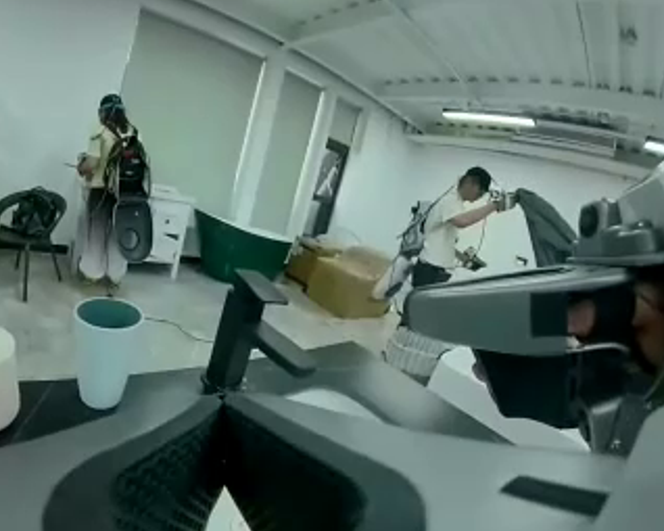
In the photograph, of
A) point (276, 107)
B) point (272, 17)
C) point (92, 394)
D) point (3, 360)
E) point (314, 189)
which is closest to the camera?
point (3, 360)

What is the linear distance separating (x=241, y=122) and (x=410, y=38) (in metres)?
2.025

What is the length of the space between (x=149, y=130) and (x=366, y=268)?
263.2 cm

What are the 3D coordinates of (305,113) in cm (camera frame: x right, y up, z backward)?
(-25.2, 197.4, -393.1)

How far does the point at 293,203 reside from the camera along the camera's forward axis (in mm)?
4269

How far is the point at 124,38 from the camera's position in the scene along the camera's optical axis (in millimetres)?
1984

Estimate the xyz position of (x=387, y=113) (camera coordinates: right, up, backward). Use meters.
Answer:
(0.989, 2.382, -4.976)

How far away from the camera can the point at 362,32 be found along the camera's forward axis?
2.990 meters

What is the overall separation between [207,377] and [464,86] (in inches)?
157.48

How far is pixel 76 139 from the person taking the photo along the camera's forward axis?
1.945 metres

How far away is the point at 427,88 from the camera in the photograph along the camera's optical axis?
154.43 inches

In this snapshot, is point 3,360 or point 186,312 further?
point 186,312

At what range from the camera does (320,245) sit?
3.770 meters

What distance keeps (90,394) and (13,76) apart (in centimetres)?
289.1

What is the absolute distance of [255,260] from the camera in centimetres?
314.6

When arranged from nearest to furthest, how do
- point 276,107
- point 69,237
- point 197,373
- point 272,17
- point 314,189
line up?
point 197,373 → point 69,237 → point 272,17 → point 276,107 → point 314,189

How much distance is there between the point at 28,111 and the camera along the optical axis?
1547 millimetres

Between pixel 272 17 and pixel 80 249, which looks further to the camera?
pixel 272 17

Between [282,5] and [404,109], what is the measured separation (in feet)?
9.293

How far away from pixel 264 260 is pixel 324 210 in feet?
6.353

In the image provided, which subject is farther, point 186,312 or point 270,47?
point 270,47

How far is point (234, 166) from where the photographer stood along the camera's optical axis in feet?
11.273

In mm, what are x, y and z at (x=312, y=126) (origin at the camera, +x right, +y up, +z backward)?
(-189, 1855, -4085)
